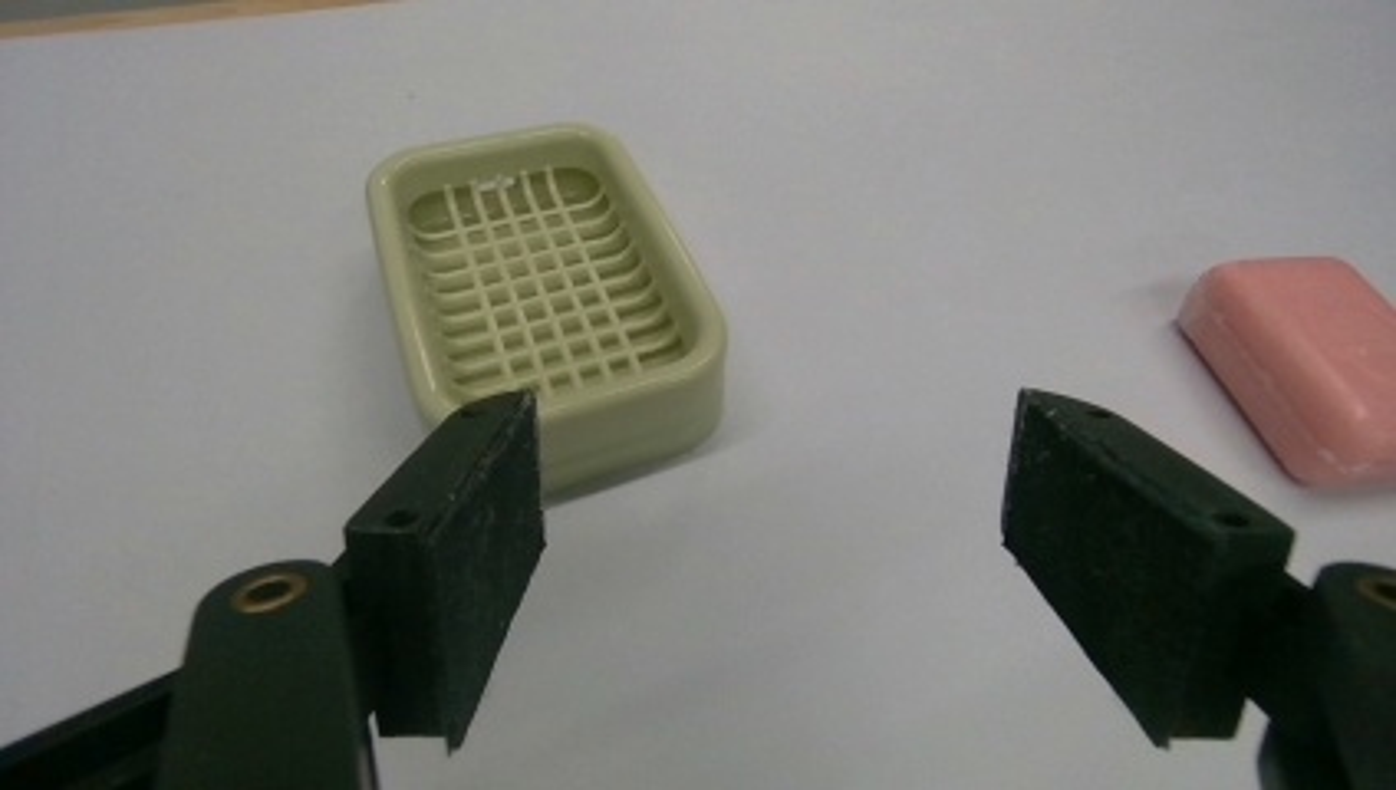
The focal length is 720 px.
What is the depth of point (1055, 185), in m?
0.304
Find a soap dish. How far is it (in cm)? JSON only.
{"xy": [548, 304], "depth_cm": 21.9}
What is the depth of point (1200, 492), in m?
0.072
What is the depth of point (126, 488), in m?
0.190
